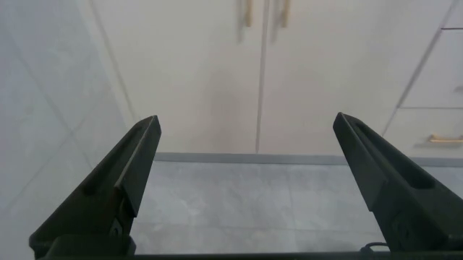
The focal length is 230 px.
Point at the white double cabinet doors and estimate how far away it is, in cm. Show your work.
Location: (196, 79)
Endpoints: (121, 77), (410, 77)
Apparent span = 410 - 121 = 289 px
Real span ≈ 77.8 cm
Depth = focal length · real span / apparent span = 230 · 77.8 / 289 = 61.9 cm
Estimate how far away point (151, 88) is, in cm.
66.9
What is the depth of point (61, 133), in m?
0.493
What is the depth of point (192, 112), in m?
0.720
